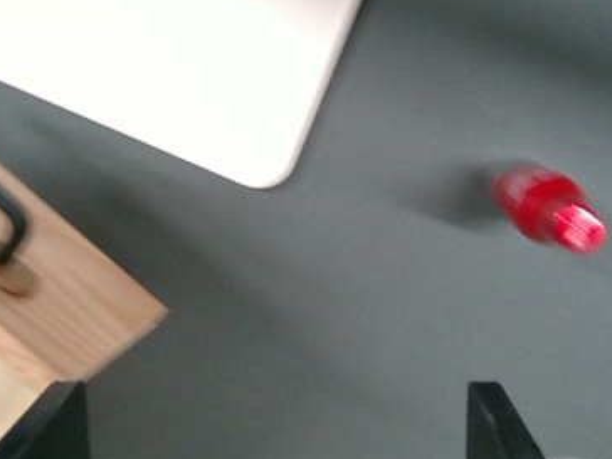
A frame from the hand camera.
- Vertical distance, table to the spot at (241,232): 0.0 in.
